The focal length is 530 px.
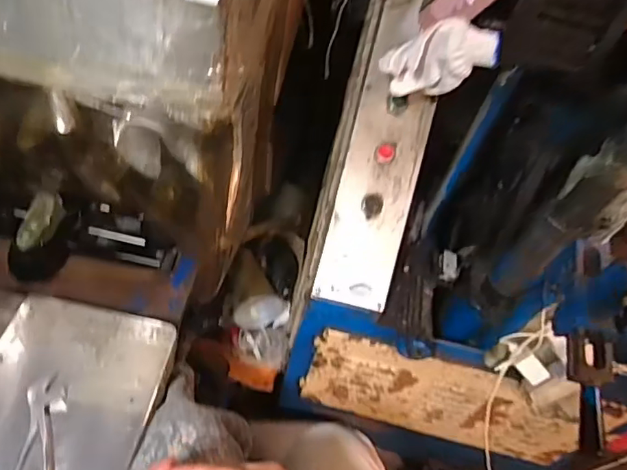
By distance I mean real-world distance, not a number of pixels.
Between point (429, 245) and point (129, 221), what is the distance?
616 mm

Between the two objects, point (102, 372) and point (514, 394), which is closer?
point (102, 372)

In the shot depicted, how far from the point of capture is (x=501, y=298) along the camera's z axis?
99.0cm

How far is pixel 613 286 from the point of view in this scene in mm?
650

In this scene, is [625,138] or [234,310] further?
[234,310]

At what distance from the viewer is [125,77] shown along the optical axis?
22.10 inches

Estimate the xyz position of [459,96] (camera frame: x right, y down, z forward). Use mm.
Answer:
(270, -261, 1098)

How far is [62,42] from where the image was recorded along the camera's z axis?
0.534 m

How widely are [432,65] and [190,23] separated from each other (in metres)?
0.402

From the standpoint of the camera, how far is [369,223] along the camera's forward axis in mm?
953

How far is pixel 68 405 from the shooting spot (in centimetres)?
60.0

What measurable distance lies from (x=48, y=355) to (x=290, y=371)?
628 millimetres

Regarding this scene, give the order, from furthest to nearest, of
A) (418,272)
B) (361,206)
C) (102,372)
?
(418,272) > (361,206) > (102,372)

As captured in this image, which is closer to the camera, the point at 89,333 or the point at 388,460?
the point at 89,333

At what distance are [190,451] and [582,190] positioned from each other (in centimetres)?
62.4

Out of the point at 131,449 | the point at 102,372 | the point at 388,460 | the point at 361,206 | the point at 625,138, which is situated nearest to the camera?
the point at 131,449

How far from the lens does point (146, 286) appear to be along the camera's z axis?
2.785 feet

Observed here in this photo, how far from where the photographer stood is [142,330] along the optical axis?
686mm

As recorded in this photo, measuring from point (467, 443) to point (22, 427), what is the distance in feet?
3.002

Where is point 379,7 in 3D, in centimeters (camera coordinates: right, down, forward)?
(10.7, -39.9, 99.4)

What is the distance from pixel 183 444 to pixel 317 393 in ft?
2.188

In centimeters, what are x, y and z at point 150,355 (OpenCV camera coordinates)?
(-21.7, 16.0, 66.3)

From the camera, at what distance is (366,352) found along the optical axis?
1.028 meters
